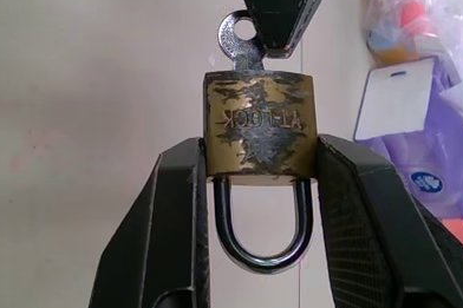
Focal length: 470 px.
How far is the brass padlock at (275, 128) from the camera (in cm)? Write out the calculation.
Real span: about 2.4 cm
Opposite edges: (204, 128), (315, 128)
Span in the image = 315 - 204 = 111 px
Distance = focal length * real span / span in the image = 470 * 2.4 / 111 = 10.2 cm
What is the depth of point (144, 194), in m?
0.078
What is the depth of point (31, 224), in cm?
15.9
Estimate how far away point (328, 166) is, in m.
0.090
